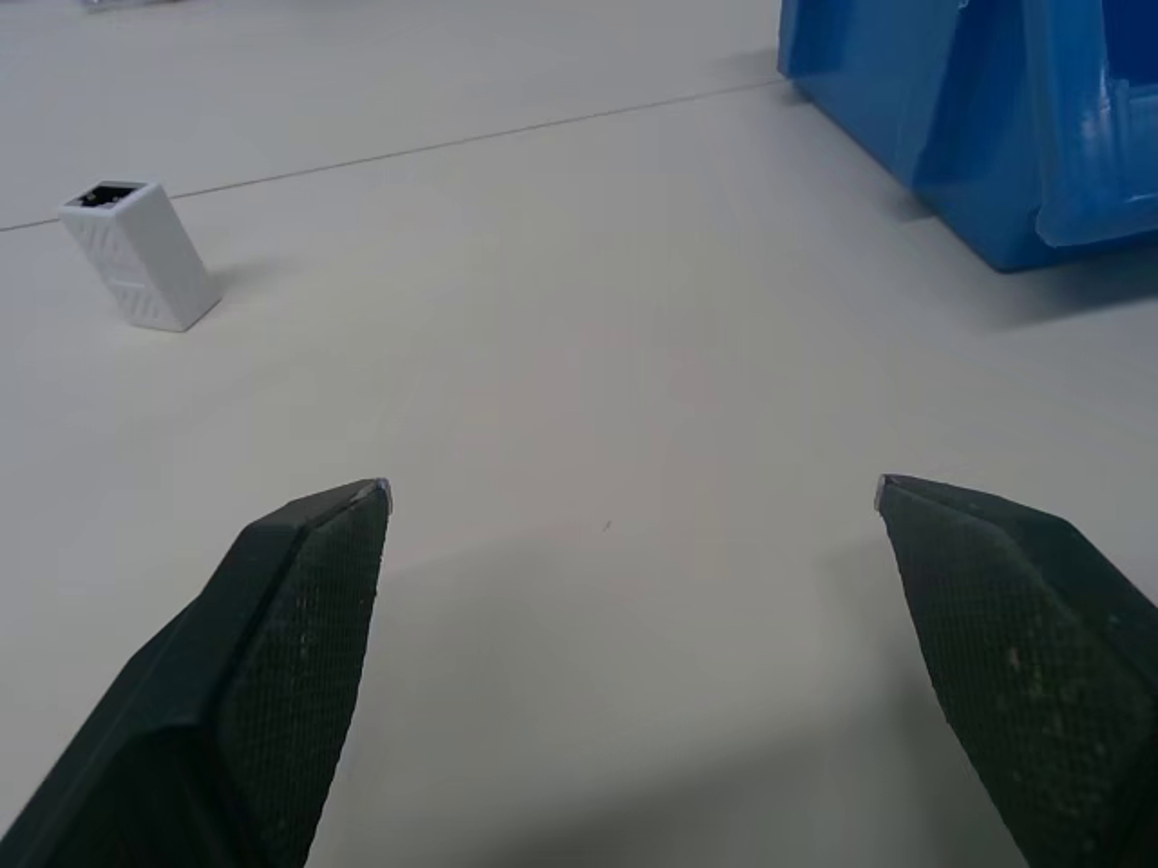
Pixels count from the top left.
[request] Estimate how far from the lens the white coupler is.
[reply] 180 mm
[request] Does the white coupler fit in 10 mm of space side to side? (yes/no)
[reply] no
